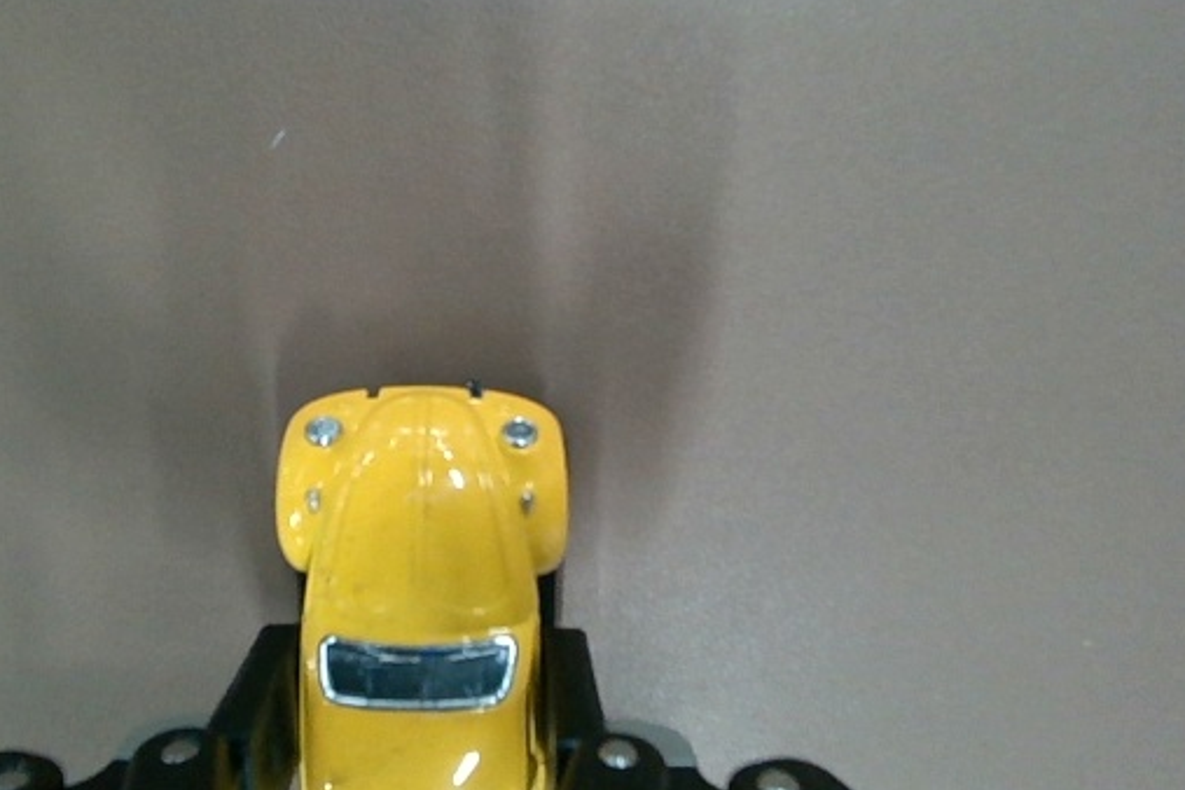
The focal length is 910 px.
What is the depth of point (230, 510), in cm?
16.0
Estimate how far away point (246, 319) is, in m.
0.15
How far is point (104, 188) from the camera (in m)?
0.15
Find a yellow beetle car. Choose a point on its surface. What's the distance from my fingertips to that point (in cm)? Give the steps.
Where the fingertips would meet: pixel (427, 678), depth ~ 16.4 cm
Yellow beetle car: pixel (421, 491), depth ~ 13.3 cm
Ahead = object depth - fingertip depth = 13.3 - 16.4 = -3.1 cm
Right of the fingertips ~ 0.1 cm
Down from the fingertips ~ -3.9 cm
Straight-line distance = sqrt(ahead**2 + right**2 + down**2) = sqrt((-3.1)**2 + 0.1**2 + (-3.9)**2) = 5.0 cm
